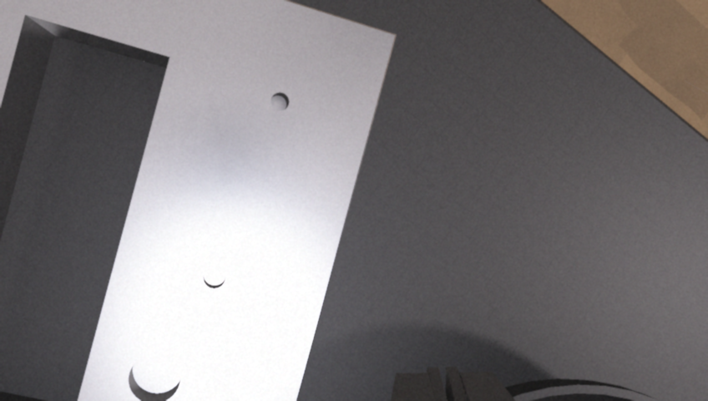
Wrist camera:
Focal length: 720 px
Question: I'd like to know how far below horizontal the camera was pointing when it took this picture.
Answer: ~80 deg

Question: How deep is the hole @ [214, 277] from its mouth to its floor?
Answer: ~7 mm

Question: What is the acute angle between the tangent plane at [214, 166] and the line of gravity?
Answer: ~90 deg

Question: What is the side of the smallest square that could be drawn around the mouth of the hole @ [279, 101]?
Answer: ~6 mm

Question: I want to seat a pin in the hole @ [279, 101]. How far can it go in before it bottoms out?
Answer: ~11 mm

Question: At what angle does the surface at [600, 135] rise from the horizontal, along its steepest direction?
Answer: ~0 deg

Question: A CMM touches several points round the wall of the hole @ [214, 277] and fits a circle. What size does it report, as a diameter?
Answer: ~7 mm

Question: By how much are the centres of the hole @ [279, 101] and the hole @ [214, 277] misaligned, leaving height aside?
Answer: ~58 mm

